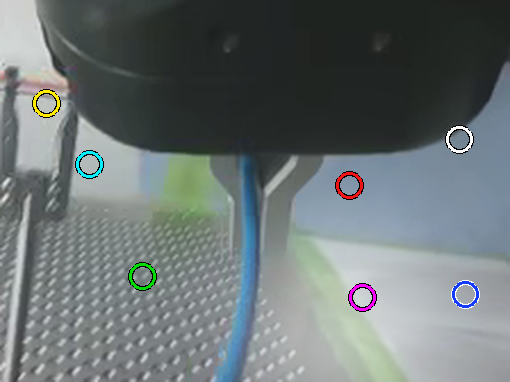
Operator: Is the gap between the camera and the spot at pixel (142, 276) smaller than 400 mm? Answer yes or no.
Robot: No
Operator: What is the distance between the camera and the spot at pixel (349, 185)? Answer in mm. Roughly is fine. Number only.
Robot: 961
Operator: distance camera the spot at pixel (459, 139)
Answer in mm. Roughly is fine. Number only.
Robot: 1059
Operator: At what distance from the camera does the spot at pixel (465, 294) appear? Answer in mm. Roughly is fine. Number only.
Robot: 668
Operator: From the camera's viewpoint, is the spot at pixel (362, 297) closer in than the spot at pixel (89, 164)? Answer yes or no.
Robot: Yes
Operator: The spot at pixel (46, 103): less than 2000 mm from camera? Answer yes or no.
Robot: Yes
